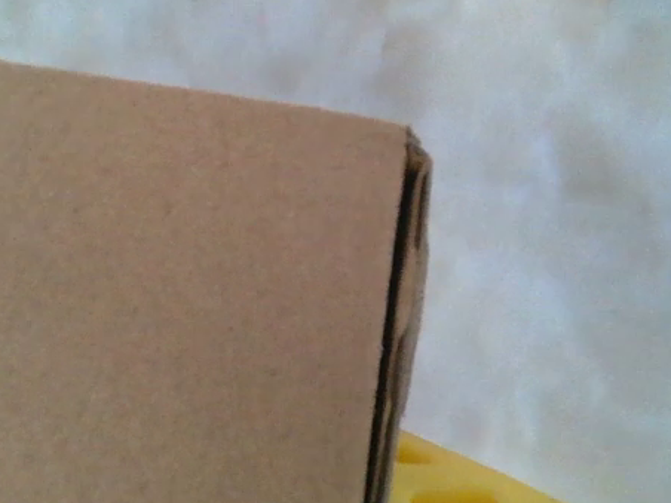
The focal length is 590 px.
What depth does the camera see the surface at (279,88) at, in cm?
Answer:
24.6 cm
What distance separates the surface at (420,358) from the camera, in cm?
Answer:
20.4 cm
What depth does the camera see the surface at (162,64) at, in cm?
Answer:
25.7 cm
